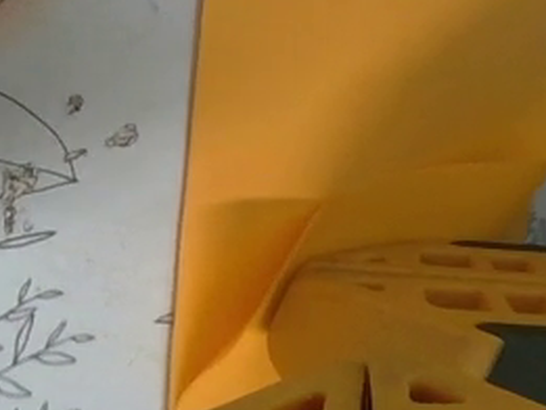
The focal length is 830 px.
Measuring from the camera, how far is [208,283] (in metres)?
0.133

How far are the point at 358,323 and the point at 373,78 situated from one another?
0.130 ft

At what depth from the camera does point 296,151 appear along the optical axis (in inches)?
5.21

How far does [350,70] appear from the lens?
13.2cm

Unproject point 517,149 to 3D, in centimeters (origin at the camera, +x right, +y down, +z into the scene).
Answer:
(5.2, -1.2, 17.2)

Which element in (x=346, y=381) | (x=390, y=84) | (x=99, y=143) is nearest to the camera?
(x=346, y=381)

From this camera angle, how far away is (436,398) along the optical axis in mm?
83

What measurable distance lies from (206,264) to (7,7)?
0.053 meters

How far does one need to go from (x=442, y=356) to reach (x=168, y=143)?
0.162 feet

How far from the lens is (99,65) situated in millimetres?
105

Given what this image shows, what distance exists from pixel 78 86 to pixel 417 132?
6.8 cm

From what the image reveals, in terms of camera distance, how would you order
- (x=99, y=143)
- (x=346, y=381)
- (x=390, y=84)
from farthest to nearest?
(x=390, y=84)
(x=99, y=143)
(x=346, y=381)

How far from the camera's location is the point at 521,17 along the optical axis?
15.5 cm

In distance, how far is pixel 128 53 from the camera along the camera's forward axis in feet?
0.349

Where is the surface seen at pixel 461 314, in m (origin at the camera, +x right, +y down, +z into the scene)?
(0.029, 0.016, 0.126)

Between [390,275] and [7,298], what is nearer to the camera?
[7,298]

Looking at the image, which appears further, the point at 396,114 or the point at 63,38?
the point at 396,114

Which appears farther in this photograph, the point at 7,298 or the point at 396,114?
the point at 396,114

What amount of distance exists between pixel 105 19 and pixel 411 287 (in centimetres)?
6.6

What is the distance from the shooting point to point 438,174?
158 mm

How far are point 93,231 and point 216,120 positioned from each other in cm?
2.3

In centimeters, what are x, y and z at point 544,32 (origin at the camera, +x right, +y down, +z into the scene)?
(5.6, -3.5, 16.4)

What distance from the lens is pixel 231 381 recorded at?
14.7cm
